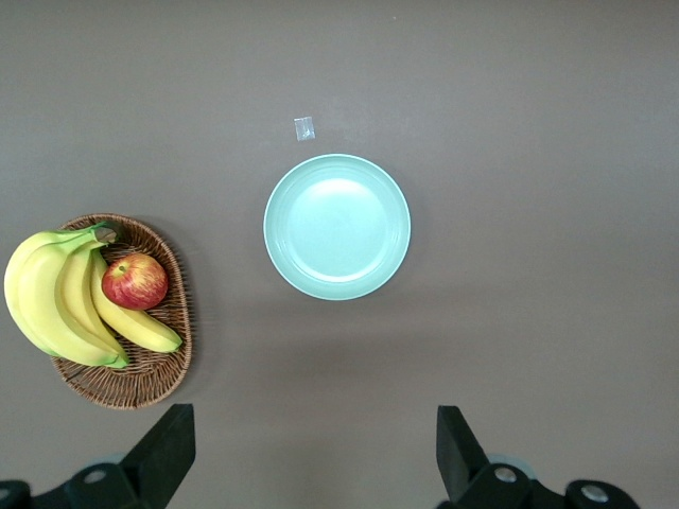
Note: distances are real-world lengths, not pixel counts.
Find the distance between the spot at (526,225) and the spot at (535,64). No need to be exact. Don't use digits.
Twenty-one centimetres.

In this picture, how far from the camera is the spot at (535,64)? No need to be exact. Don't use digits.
Fifty-four centimetres.

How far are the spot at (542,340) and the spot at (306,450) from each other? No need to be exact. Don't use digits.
Thirty-nine centimetres.

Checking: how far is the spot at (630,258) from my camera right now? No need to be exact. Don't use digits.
Fifty-eight centimetres.

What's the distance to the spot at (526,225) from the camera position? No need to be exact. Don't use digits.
Fifty-seven centimetres.

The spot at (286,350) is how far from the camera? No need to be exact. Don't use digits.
Sixty centimetres.

